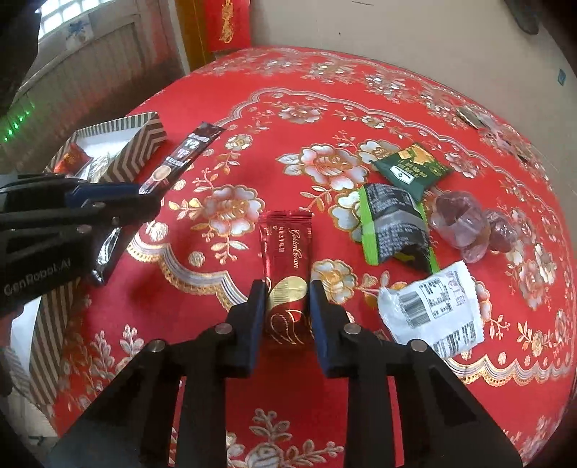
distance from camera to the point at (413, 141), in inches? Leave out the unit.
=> 8.2
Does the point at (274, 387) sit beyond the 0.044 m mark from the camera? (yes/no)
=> Yes.
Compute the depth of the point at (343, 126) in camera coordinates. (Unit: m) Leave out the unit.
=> 0.215
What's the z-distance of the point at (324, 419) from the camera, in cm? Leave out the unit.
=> 9.2
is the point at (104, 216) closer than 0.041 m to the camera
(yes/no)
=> No.
